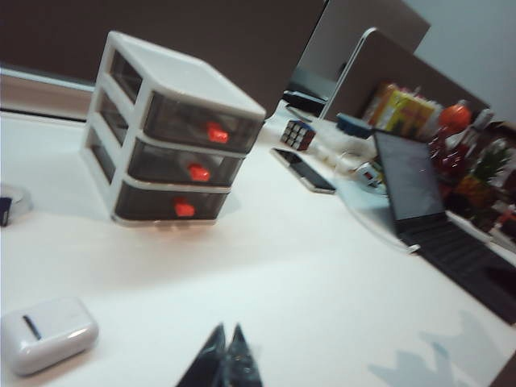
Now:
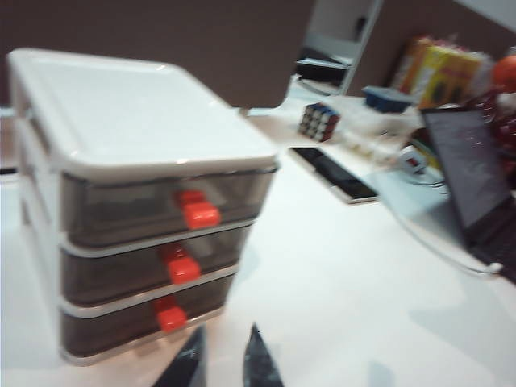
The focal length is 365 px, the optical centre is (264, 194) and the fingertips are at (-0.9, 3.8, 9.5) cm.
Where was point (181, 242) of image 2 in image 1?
[201, 157]
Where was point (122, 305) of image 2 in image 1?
[160, 187]
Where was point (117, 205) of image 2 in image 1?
[174, 117]
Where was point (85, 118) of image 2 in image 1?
[160, 70]
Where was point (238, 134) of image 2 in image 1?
[244, 100]
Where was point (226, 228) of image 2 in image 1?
[228, 155]
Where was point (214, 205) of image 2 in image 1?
[226, 131]
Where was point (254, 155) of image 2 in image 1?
[253, 111]
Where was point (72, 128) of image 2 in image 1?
[155, 72]
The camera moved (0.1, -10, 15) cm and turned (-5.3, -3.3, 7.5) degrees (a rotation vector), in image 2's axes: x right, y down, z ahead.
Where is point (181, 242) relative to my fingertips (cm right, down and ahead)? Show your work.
Match in image 1: (201, 157)
Lens distortion: small
With the camera's turn undone = (201, 157) rotated by (5.3, 3.3, -7.5) degrees = (215, 130)
Shift in y = 130 - 242 = -112 px
Pixels from centre = 130 - 194 = -64 px
Depth = (focal length × move down - pixels from centre × move ahead) / shift = (365 × (-10) - (-64) × 15) / (-112) = (-3650 - (-960)) / (-112) = -2690 / (-112) = 24.0 cm
Right of the camera = (x - centre x) × depth / focal length = (181 - 264) × 24.0 / 365 = -5.5 cm
Down from the camera = (y - centre y) × depth / focal length = (242 - 194) × 24.0 / 365 = 3.2 cm
Offset = (right, down, depth) - fingertips = (-5.5, 3.2, 24.0) - (-0.9, 3.8, 9.5) = (-4.6, -0.6, 14.5) cm
Would closing now pinch that exact spot? no
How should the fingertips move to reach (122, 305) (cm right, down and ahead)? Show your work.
Match in image 1: (160, 187)
Lens distortion: small
With the camera's turn undone = (160, 187) rotated by (5.3, 3.3, -7.5) degrees = (180, 166)
Shift in y = 166 - 305 = -139 px
Pixels from centre = 166 - 194 = -28 px
Depth = (focal length × move down - pixels from centre × move ahead) / shift = (365 × (-10) - (-28) × 15) / (-139) = (-3650 - (-420)) / (-139) = -3230 / (-139) = 23.2 cm
Right of the camera = (x - centre x) × depth / focal length = (122 - 264) × 23.2 / 365 = -9.0 cm
Down from the camera = (y - centre y) × depth / focal length = (305 - 194) × 23.2 / 365 = 7.1 cm
Offset = (right, down, depth) - fingertips = (-9.0, 7.1, 23.2) - (-0.9, 3.8, 9.5) = (-8.1, 3.3, 13.7) cm
Would closing now pinch that exact spot? no
